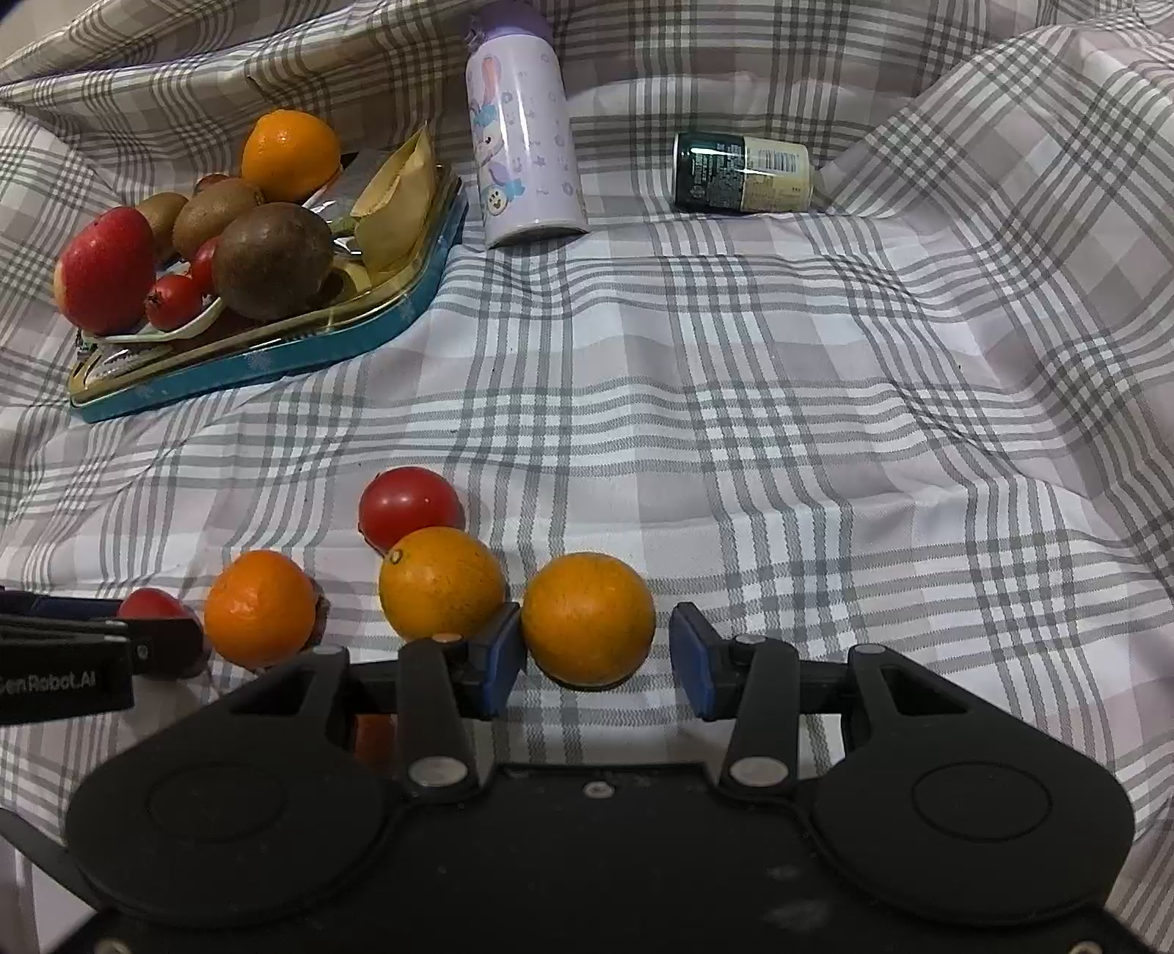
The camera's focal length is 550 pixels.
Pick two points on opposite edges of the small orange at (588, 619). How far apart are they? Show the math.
Actual span ≈ 3.6 cm
Opposite edges: (588, 552), (588, 690)
Span in the image = 690 - 552 = 138 px
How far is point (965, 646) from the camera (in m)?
0.155
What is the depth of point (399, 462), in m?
0.215
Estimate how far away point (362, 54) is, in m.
0.270
